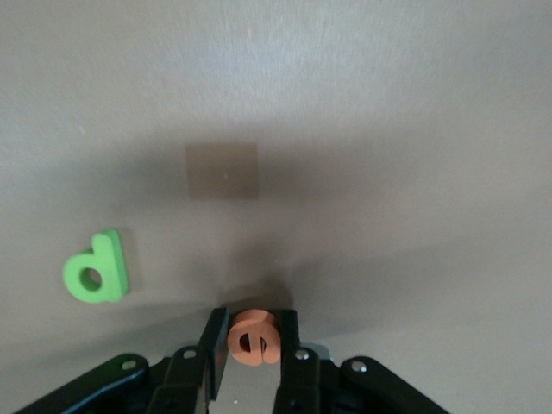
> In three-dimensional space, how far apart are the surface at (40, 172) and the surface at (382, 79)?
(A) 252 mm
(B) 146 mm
(B)
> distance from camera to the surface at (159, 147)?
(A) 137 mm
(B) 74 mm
(A)
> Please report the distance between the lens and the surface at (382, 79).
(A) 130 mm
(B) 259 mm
(A)
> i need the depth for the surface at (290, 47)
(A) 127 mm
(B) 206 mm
(A)
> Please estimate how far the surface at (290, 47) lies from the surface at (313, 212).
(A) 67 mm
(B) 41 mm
(A)
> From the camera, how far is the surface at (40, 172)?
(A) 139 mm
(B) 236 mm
(A)
